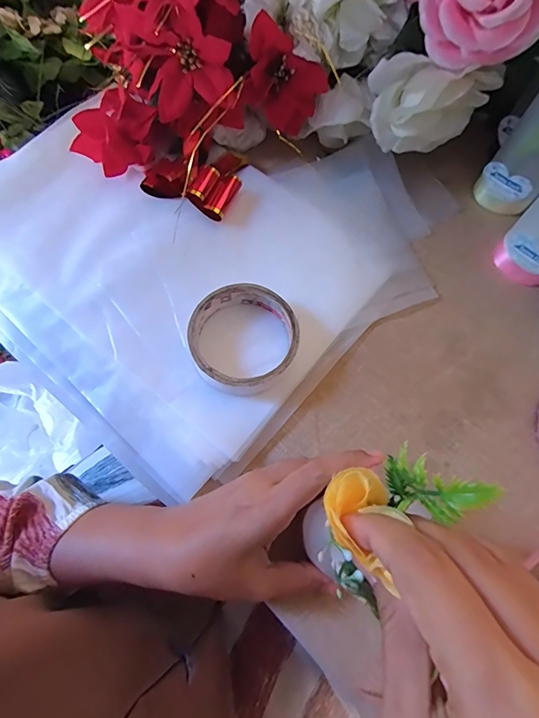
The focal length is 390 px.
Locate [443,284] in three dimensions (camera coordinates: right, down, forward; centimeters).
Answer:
(15.6, -6.8, 36.0)

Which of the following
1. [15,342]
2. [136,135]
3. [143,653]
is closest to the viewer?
[143,653]

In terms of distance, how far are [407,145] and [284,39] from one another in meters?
0.141

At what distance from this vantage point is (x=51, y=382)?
304 millimetres

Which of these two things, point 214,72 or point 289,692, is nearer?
point 214,72

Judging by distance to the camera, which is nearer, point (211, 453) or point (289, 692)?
point (211, 453)

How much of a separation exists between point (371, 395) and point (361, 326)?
0.059 metres

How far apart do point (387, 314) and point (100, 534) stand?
280mm

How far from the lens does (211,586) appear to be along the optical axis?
23.2 centimetres

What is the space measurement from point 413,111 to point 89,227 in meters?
0.297

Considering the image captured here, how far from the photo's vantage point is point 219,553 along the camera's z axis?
0.758 feet

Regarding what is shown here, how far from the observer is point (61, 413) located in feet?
2.134

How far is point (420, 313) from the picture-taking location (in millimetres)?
349

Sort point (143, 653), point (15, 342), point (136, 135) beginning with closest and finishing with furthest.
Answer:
point (143, 653)
point (15, 342)
point (136, 135)

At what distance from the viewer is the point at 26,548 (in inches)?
10.53

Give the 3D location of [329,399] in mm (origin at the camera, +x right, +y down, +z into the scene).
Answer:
(47, 32, 319)

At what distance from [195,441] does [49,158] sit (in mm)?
318

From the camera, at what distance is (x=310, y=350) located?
324 millimetres

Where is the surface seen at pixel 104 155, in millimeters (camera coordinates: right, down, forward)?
(-164, -202, 366)

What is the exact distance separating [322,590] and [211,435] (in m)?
0.124

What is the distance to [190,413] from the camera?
0.983 ft

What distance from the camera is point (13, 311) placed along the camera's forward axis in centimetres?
32.3

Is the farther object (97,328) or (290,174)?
(290,174)
